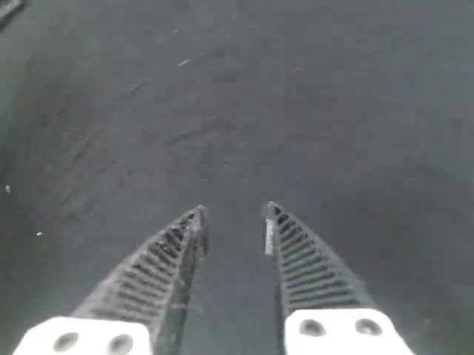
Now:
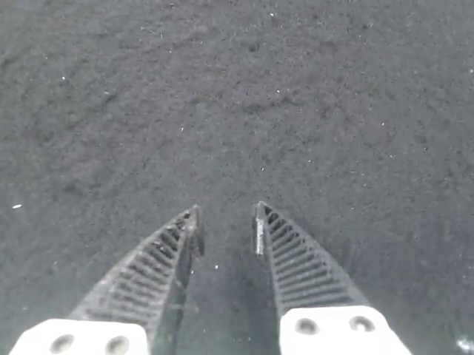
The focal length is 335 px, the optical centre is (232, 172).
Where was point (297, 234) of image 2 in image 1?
moved
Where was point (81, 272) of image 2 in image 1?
[81, 264]
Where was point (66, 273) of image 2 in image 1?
[72, 266]
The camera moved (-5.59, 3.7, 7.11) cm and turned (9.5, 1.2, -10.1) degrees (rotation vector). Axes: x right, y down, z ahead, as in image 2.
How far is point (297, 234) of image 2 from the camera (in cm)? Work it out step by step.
In image 1: it moved, so can't triangulate
Estimated depth ~ 11.6 cm
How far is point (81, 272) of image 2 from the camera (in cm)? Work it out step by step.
In image 1: (81, 264)
Lens distortion: small
Corrected for the turn = (81, 264) rotated by (-9.5, -1.2, 10.1) degrees = (44, 297)
Shift in x = 44 - 81 = -37 px
Pixels from centre = 44 - 232 = -188 px
Depth = (focal length * move right - pixels from centre * move ahead) / shift = (335 * (-5.59) - (-188) * 7.11) / (-37) = (-1872.65 - (-1336.68)) / (-37) = -535.97 / (-37) = 14.5 cm
